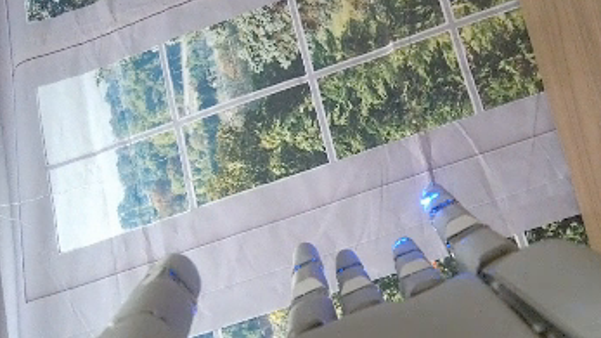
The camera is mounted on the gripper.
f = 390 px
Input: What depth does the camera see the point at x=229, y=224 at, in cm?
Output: 52.5 cm
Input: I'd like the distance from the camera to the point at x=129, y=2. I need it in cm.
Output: 64.4 cm
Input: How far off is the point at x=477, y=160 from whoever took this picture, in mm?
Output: 468 mm
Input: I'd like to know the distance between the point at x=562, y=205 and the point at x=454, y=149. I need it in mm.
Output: 145 mm
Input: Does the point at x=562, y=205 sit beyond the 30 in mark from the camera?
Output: nope
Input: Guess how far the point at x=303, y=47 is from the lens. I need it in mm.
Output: 556 mm
